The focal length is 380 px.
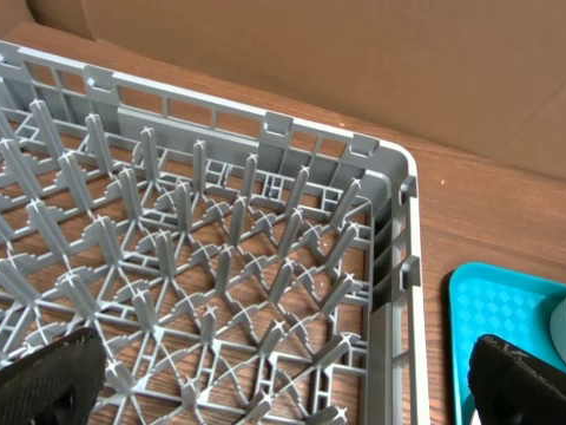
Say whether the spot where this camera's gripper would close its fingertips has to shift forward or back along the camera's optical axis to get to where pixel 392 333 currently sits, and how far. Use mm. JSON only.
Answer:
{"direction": "forward", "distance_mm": 243}

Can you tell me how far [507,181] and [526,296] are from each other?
195 mm

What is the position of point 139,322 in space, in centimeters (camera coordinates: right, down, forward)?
(-12.1, 9.3, 32.4)

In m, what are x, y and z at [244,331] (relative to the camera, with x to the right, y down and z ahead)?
(-0.036, 0.113, 0.365)

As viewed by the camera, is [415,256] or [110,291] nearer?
[415,256]

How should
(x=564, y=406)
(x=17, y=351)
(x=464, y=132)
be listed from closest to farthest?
(x=564, y=406) < (x=17, y=351) < (x=464, y=132)

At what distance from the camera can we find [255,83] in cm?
58.4

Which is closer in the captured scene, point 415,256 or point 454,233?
point 415,256

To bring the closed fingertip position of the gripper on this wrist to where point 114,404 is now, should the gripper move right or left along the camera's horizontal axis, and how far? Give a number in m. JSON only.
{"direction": "left", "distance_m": 0.137}

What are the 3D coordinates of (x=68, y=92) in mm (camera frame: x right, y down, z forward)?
(-235, -132, 422)

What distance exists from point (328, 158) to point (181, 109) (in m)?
0.208

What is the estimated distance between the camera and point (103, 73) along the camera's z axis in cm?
39.6

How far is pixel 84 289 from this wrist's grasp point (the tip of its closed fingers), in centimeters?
26.6

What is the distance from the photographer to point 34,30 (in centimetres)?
56.9

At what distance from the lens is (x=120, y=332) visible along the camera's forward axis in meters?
0.343

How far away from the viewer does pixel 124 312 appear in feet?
1.142

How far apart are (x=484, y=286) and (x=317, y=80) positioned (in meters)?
0.352

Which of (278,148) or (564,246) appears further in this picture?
(564,246)

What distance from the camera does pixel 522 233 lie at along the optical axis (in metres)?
0.516

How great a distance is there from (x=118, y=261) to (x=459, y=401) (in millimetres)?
354

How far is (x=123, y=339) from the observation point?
1.097ft

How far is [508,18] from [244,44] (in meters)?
0.329

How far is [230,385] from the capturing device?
0.335m

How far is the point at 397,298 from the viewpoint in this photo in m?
0.338

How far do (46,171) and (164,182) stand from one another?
128 millimetres

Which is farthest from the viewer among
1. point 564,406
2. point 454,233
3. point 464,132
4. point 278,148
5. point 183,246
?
point 464,132

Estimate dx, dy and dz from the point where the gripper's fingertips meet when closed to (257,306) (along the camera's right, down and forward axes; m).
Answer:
(-0.025, 0.057, 0.279)
